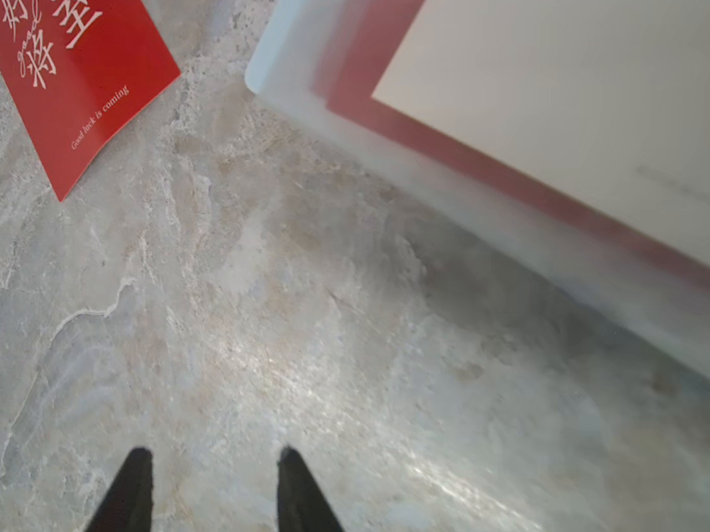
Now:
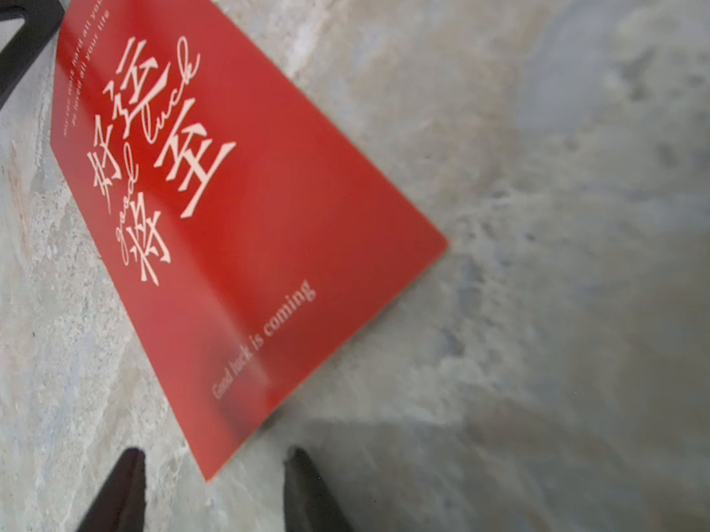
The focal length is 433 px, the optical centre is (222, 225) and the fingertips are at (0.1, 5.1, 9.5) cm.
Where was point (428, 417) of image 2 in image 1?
[163, 146]
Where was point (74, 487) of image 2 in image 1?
out of view
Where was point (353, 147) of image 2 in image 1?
[155, 27]
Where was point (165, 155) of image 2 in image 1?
[61, 10]
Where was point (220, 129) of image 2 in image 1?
[95, 3]
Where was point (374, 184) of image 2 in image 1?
[159, 45]
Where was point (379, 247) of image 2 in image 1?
[157, 73]
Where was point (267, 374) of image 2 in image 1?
[101, 134]
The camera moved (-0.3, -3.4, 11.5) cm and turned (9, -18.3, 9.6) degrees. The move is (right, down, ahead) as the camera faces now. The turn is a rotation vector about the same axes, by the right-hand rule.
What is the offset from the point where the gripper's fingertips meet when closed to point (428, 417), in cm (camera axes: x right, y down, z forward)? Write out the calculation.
Match in image 1: (163, 146)
Lens distortion: small, but non-square pixels can throw off triangulation
Depth by eye ≈ 7.6 cm
Right of the camera ≈ 3.6 cm
Down from the camera ≈ 3.2 cm
Offset = (right, down, depth) - fingertips = (3.6, 3.2, 7.6) - (0.1, 5.1, 9.5) = (3.5, -1.9, -1.9) cm
If I closed now, would that point be between the fingertips? no
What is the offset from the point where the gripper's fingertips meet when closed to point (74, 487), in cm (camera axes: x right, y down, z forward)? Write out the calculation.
Match in image 1: out of view, so can't triangulate
Depth by eye ≈ 19.3 cm
Right of the camera ≈ -6.5 cm
Down from the camera ≈ 10.9 cm
Offset = (right, down, depth) - fingertips = (-6.5, 10.9, 19.3) - (0.1, 5.1, 9.5) = (-6.6, 5.8, 9.8) cm
If I closed now, would that point be between the fingertips? no
